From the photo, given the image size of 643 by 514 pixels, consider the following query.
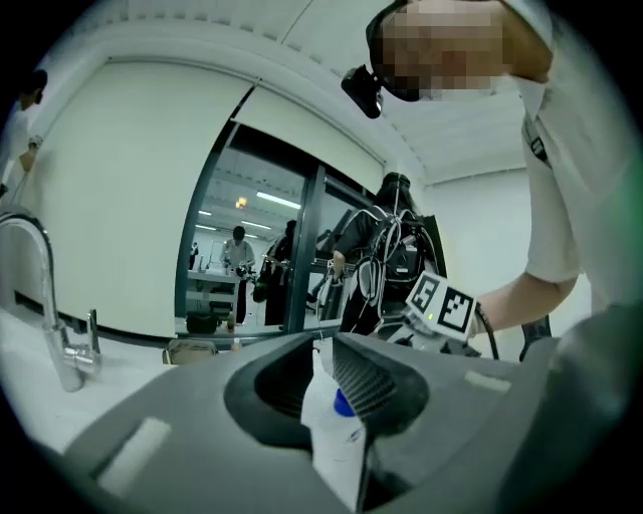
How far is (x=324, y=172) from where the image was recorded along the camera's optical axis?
3.952 ft

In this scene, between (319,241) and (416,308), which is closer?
(416,308)

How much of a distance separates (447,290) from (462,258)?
2374mm

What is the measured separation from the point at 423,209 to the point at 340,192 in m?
1.336

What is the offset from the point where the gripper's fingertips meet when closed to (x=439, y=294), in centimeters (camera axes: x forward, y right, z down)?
(4.0, 12.9, -0.8)

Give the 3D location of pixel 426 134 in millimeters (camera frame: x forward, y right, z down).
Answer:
(1433, 1363, -1625)

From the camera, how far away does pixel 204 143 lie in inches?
25.66

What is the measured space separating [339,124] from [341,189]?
68.3cm

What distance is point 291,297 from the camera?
3.785 feet

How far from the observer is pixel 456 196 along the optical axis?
1775 millimetres

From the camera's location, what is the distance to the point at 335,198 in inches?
52.37

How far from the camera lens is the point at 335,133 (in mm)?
1186

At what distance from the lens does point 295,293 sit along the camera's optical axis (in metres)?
1.144

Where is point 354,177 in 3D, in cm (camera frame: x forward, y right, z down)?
(135.2, 30.0, -77.2)

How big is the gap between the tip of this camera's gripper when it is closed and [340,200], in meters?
1.393

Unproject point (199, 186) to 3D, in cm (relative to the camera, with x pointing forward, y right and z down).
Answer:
(72.0, -75.3, -43.0)

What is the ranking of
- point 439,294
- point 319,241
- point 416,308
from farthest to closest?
point 319,241 → point 416,308 → point 439,294

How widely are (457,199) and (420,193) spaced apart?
0.710 metres

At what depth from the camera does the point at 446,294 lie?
0.461ft

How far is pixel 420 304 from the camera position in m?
0.178

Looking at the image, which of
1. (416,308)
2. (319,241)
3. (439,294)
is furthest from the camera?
(319,241)

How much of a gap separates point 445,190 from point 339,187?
194.9 centimetres

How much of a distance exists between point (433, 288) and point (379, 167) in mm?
1843

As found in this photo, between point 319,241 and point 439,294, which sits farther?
point 319,241
